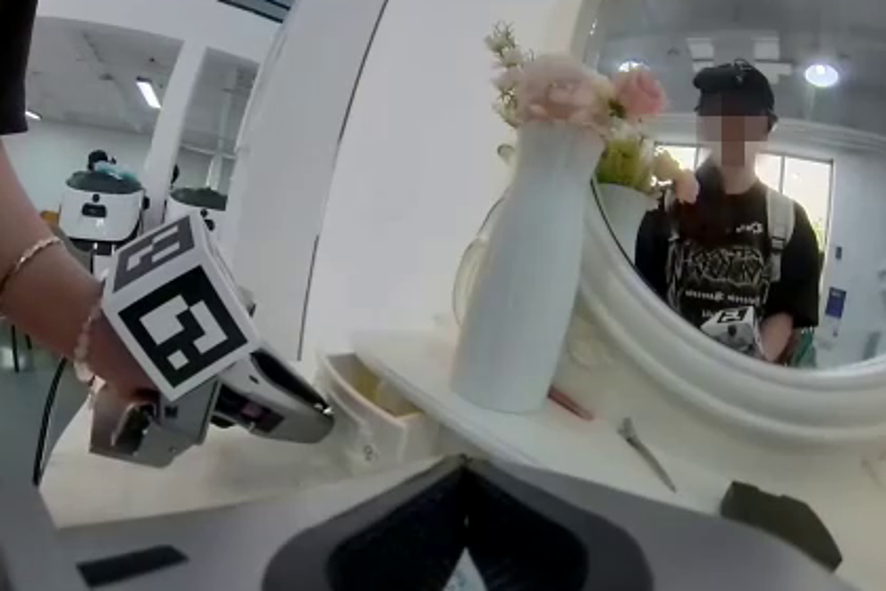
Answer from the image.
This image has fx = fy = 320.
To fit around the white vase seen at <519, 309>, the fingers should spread 7 cm.
